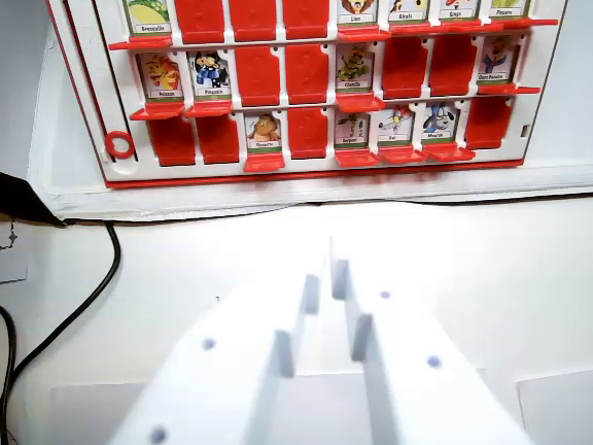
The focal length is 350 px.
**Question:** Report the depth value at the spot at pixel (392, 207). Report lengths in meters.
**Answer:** 0.288 m.

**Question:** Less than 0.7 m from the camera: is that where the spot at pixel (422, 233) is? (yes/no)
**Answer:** Yes.

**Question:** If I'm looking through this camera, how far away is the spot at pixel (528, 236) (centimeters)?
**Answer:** 28.4 cm.

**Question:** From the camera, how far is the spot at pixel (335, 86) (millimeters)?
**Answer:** 240 mm.

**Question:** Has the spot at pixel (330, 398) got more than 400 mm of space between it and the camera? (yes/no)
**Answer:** No.

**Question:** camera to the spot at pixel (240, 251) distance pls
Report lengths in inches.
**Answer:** 10.8 in.

